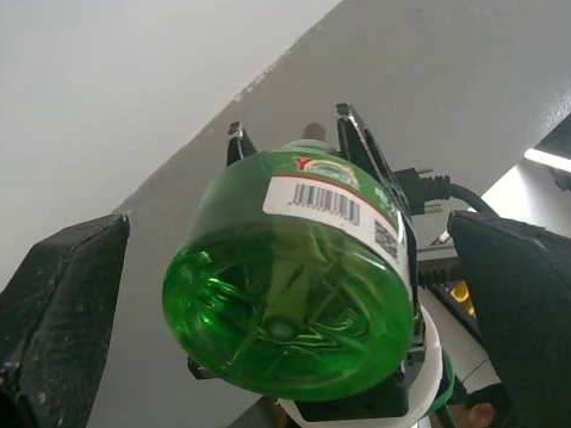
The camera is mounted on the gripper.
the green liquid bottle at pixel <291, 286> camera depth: 3.5 in
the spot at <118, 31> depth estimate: 13.5 in
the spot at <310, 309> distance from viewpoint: 3.6 in
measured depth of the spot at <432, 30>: 27.2 in
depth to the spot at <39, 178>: 16.6 in
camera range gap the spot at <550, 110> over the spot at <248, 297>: 26.2 in
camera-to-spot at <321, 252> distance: 3.3 in
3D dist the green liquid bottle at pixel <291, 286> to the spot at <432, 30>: 27.5 in
